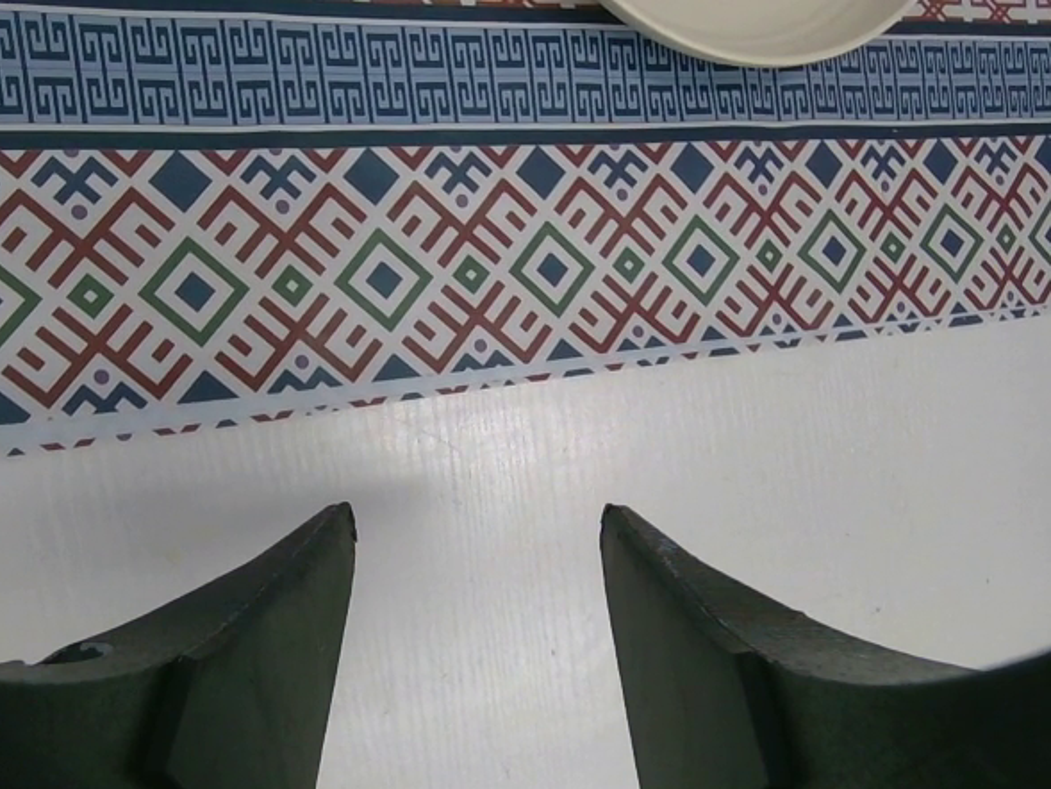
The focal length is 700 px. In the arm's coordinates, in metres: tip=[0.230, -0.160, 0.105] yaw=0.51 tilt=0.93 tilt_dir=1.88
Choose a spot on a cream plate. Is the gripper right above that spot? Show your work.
Cream plate: pixel (723, 31)
Where the gripper would land: (408, 493)
Gap right in the image ≈ 0.120 m
Gap up in the image ≈ 0.176 m
Image right, in the arm's axes = (cos(yaw), sin(yaw)) = (cos(0.51), sin(0.51)) = (0.873, 0.488)
Image up, in the arm's axes = (-sin(yaw), cos(yaw)) = (-0.488, 0.873)
Move = gap right × image right + gap up × image up = 0.120 × (0.873, 0.488) + 0.176 × (-0.488, 0.873) = (0.019, 0.212) m
Target = tip + move = (0.230, -0.160) + (0.019, 0.212) = (0.249, 0.052) m
Distance to move = √(0.019² + 0.212²) = 0.213 m
Lined up (within 0.02 m)? 0.213 ≥ 0.02, so no
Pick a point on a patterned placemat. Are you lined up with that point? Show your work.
Patterned placemat: pixel (213, 215)
Where the gripper would land: (408, 493)
Gap right in the image ≈ -0.065 m
Gap up in the image ≈ 0.091 m
Image right, in the arm's axes = (cos(yaw), sin(yaw)) = (cos(0.51), sin(0.51)) = (0.873, 0.488)
Image up, in the arm's axes = (-sin(yaw), cos(yaw)) = (-0.488, 0.873)
Move = gap right × image right + gap up × image up = -0.065 × (0.873, 0.488) + 0.091 × (-0.488, 0.873) = (-0.101, 0.048) m
Target = tip + move = (0.230, -0.160) + (-0.101, 0.048) = (0.129, -0.112) m
Distance to move = √((-0.101)² + 0.048²) = 0.112 m
Lined up (within 0.02 m)? 0.112 ≥ 0.02, so no
